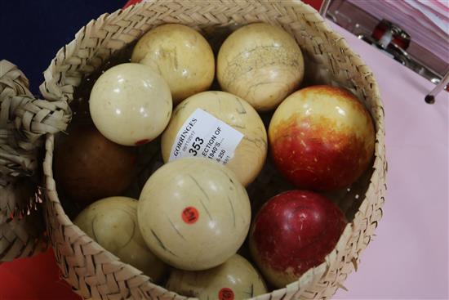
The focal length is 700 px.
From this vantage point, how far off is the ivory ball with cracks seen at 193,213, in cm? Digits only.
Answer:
32.2
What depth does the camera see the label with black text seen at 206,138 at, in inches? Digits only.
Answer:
14.6
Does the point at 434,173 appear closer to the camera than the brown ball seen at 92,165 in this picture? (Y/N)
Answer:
N
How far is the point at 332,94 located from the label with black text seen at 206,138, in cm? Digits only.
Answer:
7.4
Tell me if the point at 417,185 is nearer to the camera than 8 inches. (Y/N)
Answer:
N
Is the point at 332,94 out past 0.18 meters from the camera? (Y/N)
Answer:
Y
